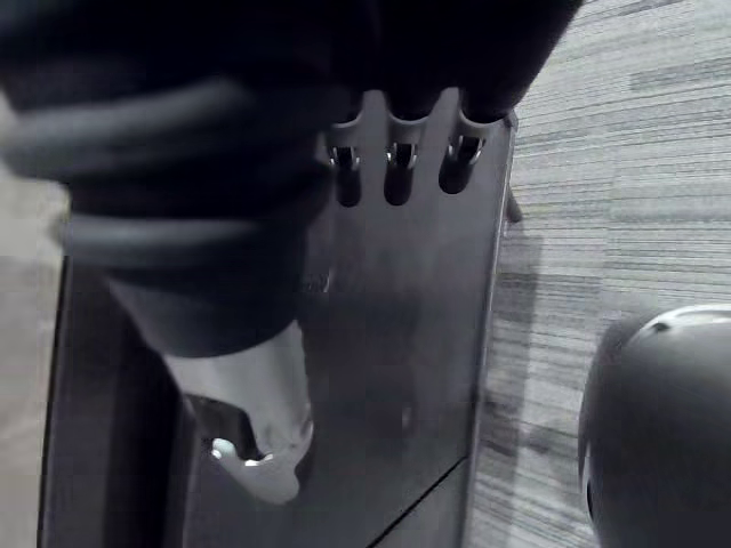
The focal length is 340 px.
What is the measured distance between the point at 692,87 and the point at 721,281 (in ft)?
0.994

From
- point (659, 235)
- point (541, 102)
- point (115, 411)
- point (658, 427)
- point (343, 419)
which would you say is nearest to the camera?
point (115, 411)

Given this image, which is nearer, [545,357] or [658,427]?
[658,427]

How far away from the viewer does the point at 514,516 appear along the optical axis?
60.2 cm

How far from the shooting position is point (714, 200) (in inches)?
19.39

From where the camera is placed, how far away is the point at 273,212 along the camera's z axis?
5.1cm

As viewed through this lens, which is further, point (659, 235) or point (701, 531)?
point (659, 235)

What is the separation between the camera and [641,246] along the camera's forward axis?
53.9cm

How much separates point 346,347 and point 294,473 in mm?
134

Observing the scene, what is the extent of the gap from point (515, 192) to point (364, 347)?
22.24 inches

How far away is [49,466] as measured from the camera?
0.104 meters

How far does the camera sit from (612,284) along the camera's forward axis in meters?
0.556

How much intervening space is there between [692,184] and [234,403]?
2.337 ft

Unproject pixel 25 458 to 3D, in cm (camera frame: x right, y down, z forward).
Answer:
(-10.2, 5.3, 10.5)

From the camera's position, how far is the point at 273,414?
69 mm

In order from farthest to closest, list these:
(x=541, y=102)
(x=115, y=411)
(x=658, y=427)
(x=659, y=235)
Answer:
(x=541, y=102)
(x=659, y=235)
(x=658, y=427)
(x=115, y=411)

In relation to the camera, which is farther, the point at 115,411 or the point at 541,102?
the point at 541,102

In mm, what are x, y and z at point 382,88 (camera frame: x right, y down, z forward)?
(6, -40, 70)

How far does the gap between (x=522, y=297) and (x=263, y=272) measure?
0.662m

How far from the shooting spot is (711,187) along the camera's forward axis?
1.629 feet

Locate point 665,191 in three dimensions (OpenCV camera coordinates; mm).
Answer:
(479, -146, 529)

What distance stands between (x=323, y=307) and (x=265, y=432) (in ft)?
0.432

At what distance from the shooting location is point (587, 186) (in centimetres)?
59.0
